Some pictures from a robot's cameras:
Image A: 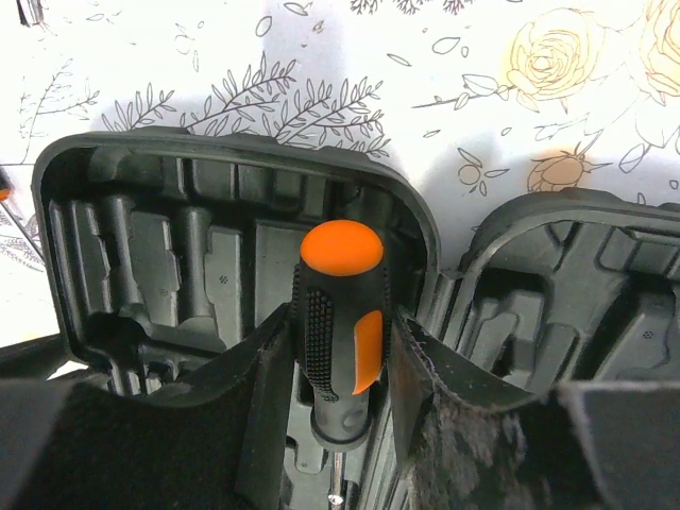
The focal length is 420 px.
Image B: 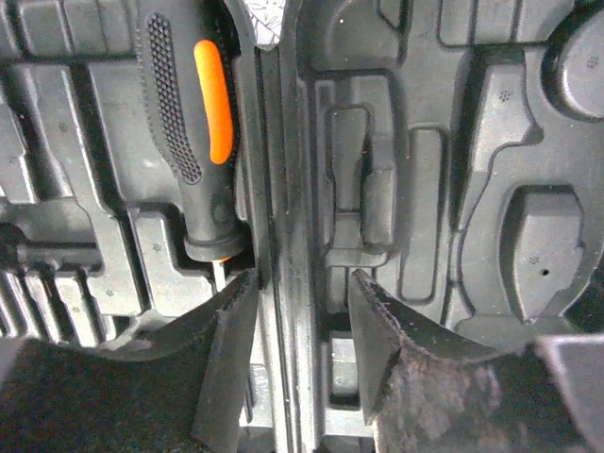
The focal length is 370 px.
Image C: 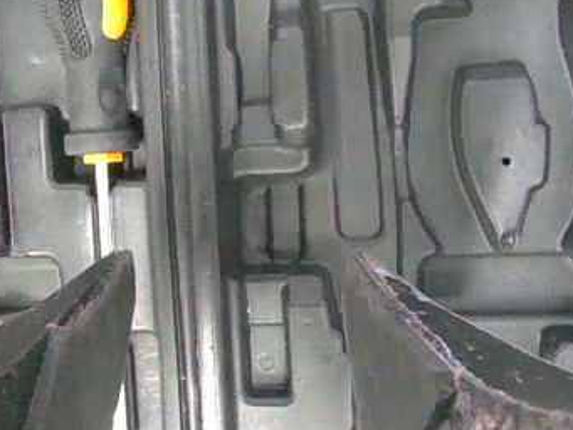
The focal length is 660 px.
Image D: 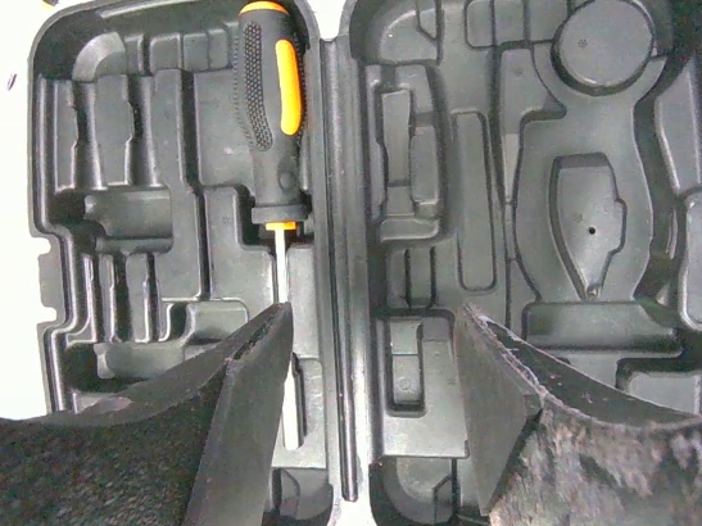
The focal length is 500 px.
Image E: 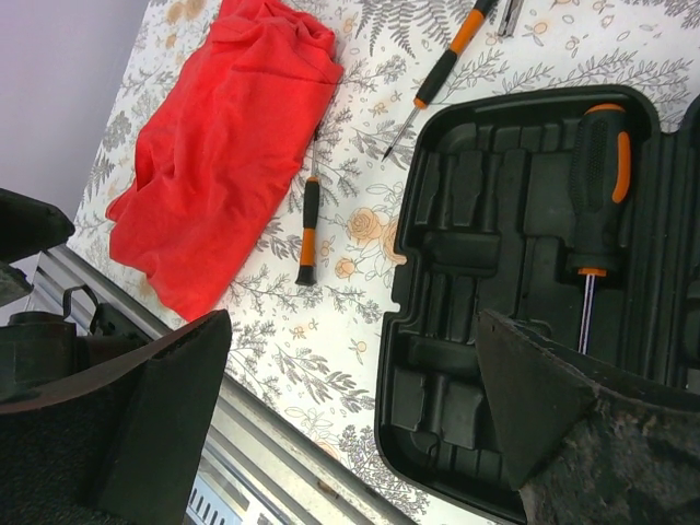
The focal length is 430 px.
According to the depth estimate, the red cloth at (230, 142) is 407mm from the camera.
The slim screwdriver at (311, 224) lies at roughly 369mm from the camera.
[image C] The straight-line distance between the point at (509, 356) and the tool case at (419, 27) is 151mm.
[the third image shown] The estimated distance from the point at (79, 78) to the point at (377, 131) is 100mm.
